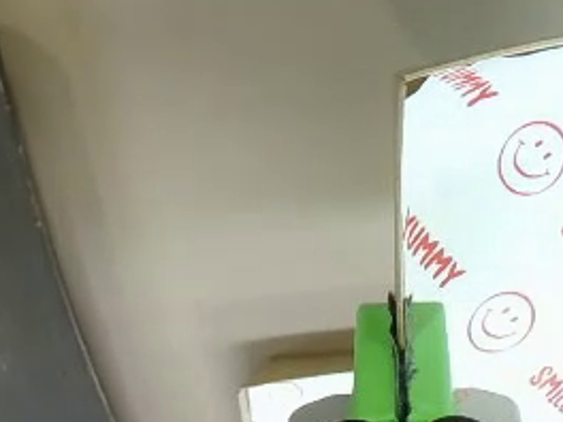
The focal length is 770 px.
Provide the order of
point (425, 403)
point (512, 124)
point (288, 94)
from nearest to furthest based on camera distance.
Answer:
1. point (425, 403)
2. point (512, 124)
3. point (288, 94)

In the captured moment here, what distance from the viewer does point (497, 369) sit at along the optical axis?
0.555ft

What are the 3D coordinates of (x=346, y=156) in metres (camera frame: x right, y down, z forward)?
(0.029, -0.024, 0.344)

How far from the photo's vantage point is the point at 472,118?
142mm

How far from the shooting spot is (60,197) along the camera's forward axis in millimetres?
359

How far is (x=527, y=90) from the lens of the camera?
142 millimetres

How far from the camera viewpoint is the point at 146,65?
0.327m

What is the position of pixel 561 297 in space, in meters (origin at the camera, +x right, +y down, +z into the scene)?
(0.060, 0.020, 0.160)

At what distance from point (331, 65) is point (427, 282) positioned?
7.30 inches

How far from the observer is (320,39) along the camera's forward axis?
0.319 m

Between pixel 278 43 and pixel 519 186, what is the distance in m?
0.191

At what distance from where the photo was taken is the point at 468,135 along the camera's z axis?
5.64 inches

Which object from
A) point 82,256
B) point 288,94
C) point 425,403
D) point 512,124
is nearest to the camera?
point 425,403

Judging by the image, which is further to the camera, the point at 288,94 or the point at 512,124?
the point at 288,94

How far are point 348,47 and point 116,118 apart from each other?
108 millimetres

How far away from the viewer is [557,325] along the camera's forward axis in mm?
163

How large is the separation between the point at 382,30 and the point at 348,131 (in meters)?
0.047

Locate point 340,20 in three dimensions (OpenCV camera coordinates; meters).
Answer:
(0.024, -0.079, 0.315)

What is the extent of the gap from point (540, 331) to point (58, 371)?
0.983ft

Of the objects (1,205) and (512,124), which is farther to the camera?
(1,205)

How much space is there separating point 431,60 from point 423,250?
0.187 meters

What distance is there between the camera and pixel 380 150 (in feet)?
1.121
